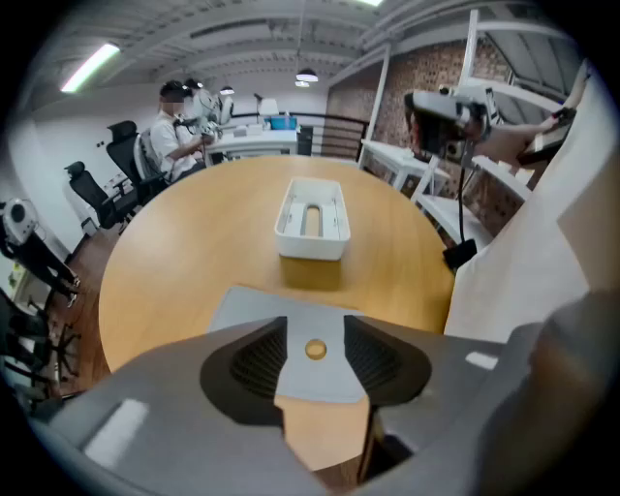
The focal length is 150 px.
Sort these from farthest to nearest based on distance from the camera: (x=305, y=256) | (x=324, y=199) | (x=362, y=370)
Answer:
(x=324, y=199), (x=305, y=256), (x=362, y=370)

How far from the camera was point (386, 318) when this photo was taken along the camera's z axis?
22.3cm

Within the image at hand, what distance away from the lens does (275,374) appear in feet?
0.255

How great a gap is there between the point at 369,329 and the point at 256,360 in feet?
0.201

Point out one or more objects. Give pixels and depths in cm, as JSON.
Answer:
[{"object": "box", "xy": [312, 221], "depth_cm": 36.5}]

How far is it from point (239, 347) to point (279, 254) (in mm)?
244

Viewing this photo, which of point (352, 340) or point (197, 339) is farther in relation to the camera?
point (352, 340)

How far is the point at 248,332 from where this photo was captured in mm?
65

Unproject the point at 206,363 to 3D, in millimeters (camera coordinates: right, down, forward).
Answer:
(-38, 42, 37)

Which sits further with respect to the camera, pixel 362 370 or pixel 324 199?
pixel 324 199

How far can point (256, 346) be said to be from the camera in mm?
61

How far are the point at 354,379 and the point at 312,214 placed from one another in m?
0.356

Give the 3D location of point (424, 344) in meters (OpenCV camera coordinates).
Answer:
(0.046, 0.040, 0.045)

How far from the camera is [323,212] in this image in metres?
0.376

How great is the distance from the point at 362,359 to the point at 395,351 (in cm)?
3.4

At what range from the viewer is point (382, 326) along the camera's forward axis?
69 millimetres

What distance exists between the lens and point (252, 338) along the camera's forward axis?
0.201ft

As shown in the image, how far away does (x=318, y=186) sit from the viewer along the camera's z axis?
38.4 cm
